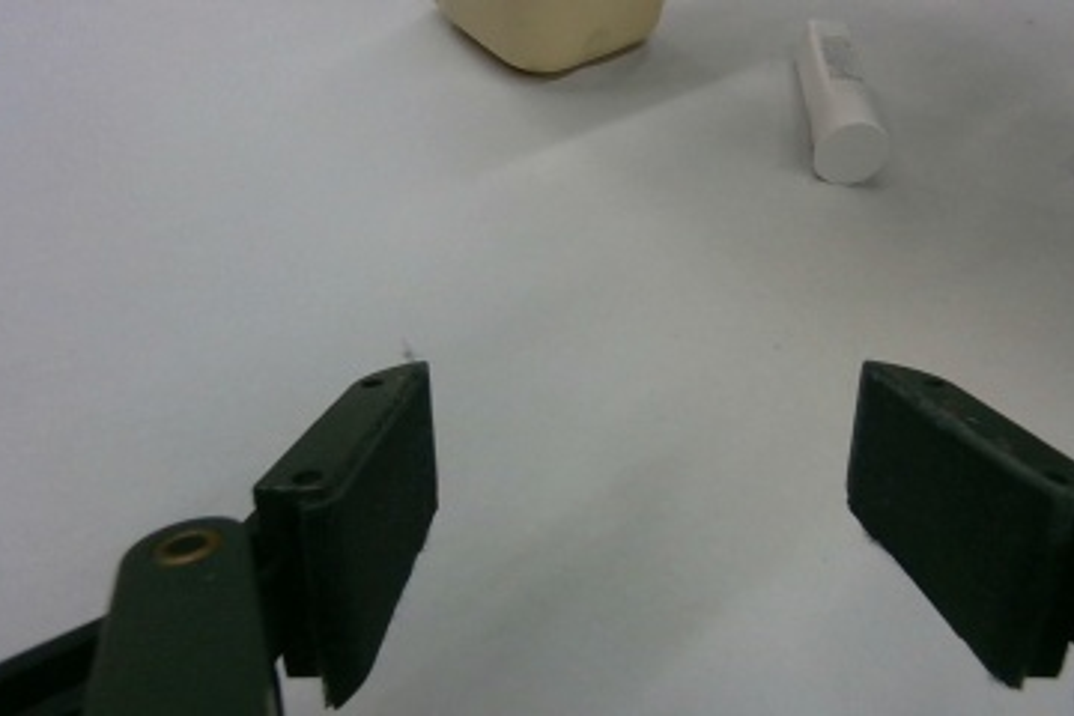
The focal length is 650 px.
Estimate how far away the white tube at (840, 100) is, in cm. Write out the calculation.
Real span ≈ 2.2 cm
Opposite edges: (807, 107), (866, 96)
Span in pixels = √((866 - 807)² + (107 - 96)²) = 60 px
Depth = focal length · real span / span in pixels = 650 · 2.2 / 60 = 23.8 cm
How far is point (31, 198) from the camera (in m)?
0.201
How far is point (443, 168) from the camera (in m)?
0.231
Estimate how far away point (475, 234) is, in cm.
21.3
